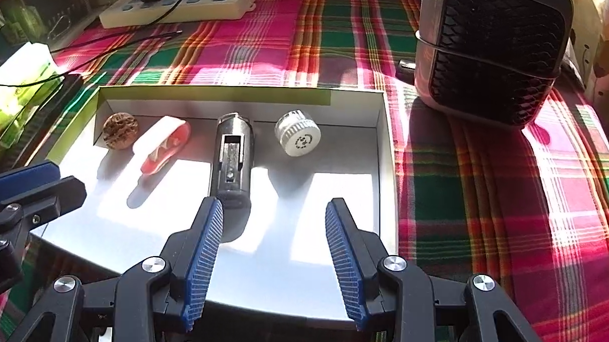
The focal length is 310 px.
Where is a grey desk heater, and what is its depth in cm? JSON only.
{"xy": [493, 43], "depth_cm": 16.0}
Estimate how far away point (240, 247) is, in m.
0.172
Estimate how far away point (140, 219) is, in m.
0.191
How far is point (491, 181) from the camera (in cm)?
17.6
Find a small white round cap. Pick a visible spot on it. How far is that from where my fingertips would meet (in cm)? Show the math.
Where the fingertips would meet: at (272, 212), depth ≈ 12.9 cm
Small white round cap: at (298, 138), depth ≈ 19.8 cm
Forward = object depth - fingertip depth = 19.8 - 12.9 = 6.9 cm
Right of the fingertips ≈ 1.7 cm
Down from the fingertips ≈ -3.0 cm
Straight-line distance = sqrt(forward^2 + right^2 + down^2) = sqrt(6.9^2 + 1.7^2 + (-3.0)^2) = 7.7 cm
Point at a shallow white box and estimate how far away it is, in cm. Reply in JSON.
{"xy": [386, 143], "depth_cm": 18.2}
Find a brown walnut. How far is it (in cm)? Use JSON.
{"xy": [119, 131], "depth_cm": 22.1}
